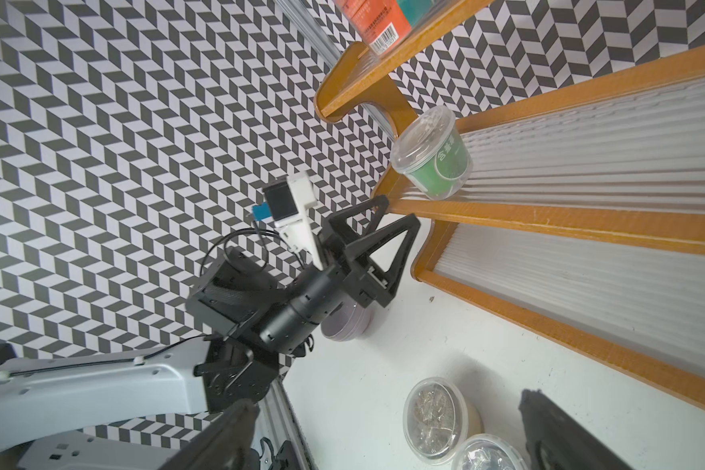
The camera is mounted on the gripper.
From the current fingertip position, the lid seen at x=417, y=144 is reached by moving 4.5 centimeters to the right, 5.7 centimeters up and 23.1 centimeters forward.
